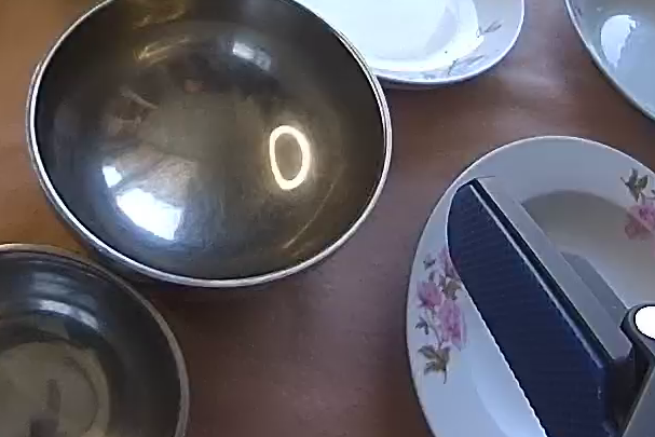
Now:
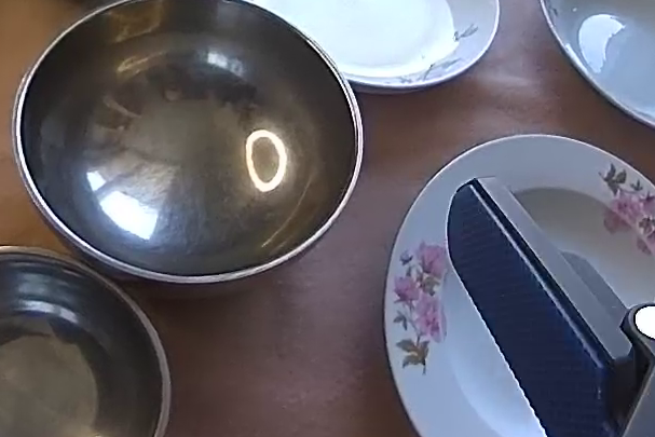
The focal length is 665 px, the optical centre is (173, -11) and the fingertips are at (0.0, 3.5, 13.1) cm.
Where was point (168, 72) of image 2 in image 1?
[189, 62]
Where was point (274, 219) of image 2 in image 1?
[295, 219]
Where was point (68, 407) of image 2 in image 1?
[79, 413]
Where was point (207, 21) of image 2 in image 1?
[233, 9]
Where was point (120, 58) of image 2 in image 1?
[140, 46]
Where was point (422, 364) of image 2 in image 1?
[443, 371]
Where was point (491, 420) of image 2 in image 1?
[508, 428]
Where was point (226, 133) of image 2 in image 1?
[247, 127]
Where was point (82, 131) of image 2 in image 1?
[97, 122]
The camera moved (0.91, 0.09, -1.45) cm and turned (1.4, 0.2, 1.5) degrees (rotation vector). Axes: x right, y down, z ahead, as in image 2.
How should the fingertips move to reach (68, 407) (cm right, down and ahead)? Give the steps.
Match in image 1: (79, 413)
Lens distortion: noticeable, but triangulation still works here
Without the rotation = (79, 413) rotated by (-1.4, -0.2, -1.5) degrees = (87, 439)
Shift in y = 439 - 407 = 32 px
Pixels from centre = 439 - (-11) = 450 px
Depth = (focal length · move down - pixels from centre · move ahead) / shift = (665 · 0.09 - 450 · (-1.45)) / 32 = (59.85 - (-652.5)) / 32 = 712.35 / 32 = 22.3 cm
Right of the camera ≈ -4.1 cm
Down from the camera ≈ 16.5 cm
From the fingertips = (right, down, depth) - fingertips = (-4.1, 16.5, 22.3) - (0.0, 3.5, 13.1) = (-4.1, 13.0, 9.2) cm
Between the fingers? no
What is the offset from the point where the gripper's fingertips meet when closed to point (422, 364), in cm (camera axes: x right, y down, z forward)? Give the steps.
Match in image 1: (443, 371)
Lens distortion: too large to triangulate
Depth by eye ≈ 23.6 cm
Right of the camera ≈ 10.6 cm
Down from the camera ≈ 16.0 cm
From the fingertips = (right, down, depth) - fingertips = (10.6, 16.0, 23.6) - (0.0, 3.5, 13.1) = (10.6, 12.5, 10.5) cm
Between the fingers? no
